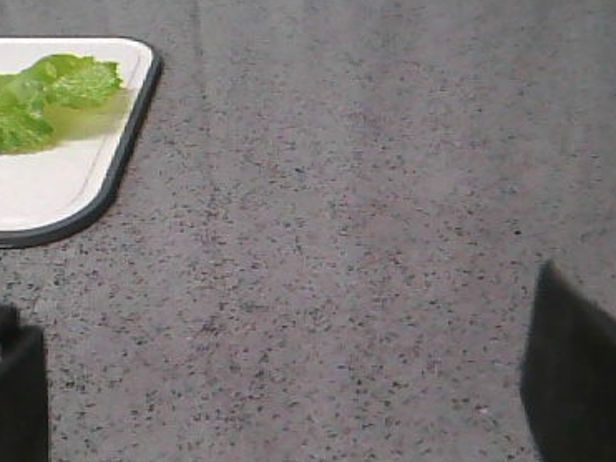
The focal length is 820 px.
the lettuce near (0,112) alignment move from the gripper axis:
left by 6.6 in / down by 3.7 in
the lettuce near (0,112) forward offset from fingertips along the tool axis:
14.9 in
